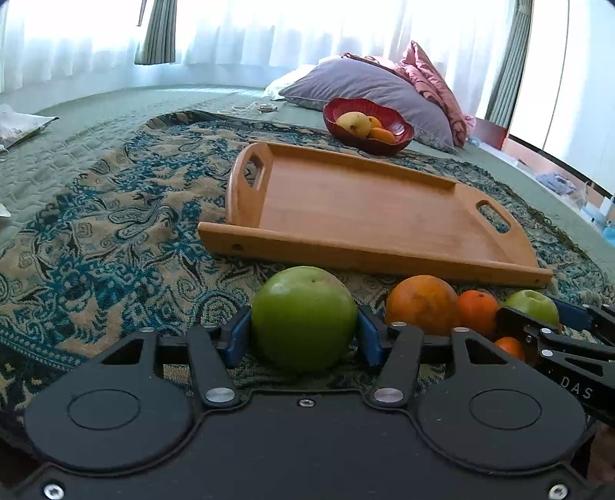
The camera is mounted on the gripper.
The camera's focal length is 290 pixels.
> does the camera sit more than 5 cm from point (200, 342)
Yep
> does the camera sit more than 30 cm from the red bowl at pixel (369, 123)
Yep
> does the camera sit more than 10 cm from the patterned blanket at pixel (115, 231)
Yep
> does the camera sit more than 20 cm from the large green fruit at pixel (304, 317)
Nope
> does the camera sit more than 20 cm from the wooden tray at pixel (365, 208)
Yep
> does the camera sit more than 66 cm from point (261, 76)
Yep
